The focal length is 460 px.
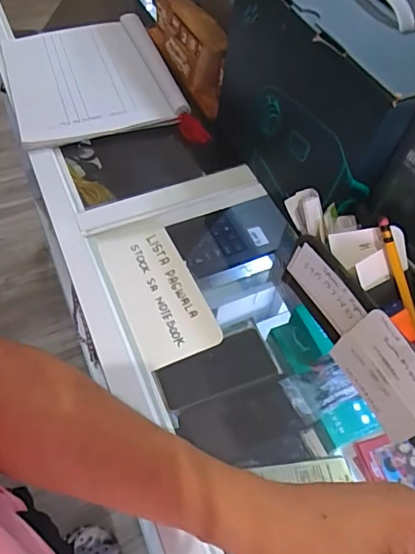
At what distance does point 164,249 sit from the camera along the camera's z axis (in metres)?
0.49

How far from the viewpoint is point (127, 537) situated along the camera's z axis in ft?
4.17

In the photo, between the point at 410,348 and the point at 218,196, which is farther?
the point at 218,196

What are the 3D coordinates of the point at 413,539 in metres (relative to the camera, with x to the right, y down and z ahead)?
(0.099, 0.126, 0.243)

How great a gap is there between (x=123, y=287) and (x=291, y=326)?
288 millimetres

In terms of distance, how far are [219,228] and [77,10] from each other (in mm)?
733

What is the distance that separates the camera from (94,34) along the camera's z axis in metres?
0.65

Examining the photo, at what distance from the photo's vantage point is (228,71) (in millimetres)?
541

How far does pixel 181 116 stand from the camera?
0.57 m

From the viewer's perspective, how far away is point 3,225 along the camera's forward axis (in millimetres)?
1693

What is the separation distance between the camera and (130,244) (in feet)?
1.60

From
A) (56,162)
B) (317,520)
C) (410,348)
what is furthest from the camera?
(56,162)

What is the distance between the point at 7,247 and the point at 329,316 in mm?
1536

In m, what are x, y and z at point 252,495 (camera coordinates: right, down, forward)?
(0.024, 0.121, 0.273)

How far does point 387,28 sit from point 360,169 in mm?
115

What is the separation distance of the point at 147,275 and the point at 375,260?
0.22 metres

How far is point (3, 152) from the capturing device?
5.856 feet

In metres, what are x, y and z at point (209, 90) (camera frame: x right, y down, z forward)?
(0.003, -0.258, 0.616)

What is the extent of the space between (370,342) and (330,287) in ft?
0.18

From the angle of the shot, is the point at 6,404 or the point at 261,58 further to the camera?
the point at 261,58

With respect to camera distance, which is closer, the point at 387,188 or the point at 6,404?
the point at 6,404

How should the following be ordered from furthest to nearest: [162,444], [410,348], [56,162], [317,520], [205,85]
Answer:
[205,85]
[56,162]
[410,348]
[162,444]
[317,520]

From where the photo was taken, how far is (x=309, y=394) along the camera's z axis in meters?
0.62
